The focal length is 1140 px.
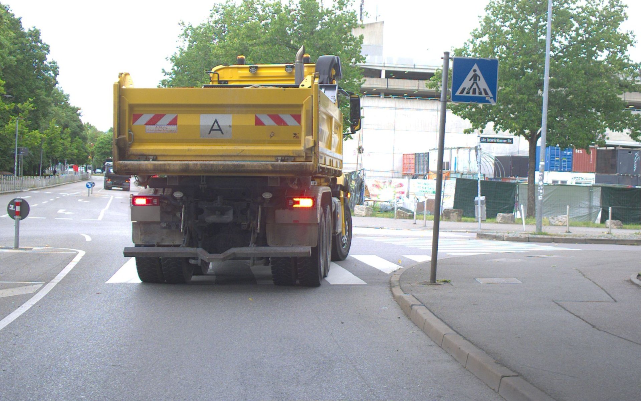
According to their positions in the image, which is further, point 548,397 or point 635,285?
point 635,285

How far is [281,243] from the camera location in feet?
47.9

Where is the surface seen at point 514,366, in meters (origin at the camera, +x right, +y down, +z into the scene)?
(1.41, 1.22, 8.22)

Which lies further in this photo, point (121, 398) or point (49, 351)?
point (49, 351)

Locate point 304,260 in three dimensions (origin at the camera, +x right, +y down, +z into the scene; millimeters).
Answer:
(-185, 835, 15031)

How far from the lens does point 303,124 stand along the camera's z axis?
1387cm

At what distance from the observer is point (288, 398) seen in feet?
25.2

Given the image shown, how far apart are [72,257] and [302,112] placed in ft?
23.9

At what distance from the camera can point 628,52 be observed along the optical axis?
47763 mm

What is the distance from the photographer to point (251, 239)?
15.0 m

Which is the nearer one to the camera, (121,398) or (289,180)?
(121,398)

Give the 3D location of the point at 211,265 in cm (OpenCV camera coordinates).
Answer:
(-153, 99, 1644)

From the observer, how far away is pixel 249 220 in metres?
14.5

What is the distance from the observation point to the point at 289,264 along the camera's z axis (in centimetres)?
1474

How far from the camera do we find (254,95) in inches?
743

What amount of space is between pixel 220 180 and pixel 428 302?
351cm

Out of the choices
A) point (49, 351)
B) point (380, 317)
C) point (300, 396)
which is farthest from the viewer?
point (380, 317)

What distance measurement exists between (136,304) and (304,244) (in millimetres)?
2459

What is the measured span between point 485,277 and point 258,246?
134 inches

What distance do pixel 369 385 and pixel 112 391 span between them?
5.91 feet

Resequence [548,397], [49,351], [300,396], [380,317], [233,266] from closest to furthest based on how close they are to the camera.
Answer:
[548,397] → [300,396] → [49,351] → [380,317] → [233,266]

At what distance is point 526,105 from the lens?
4467cm

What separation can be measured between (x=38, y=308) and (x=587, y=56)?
122 ft
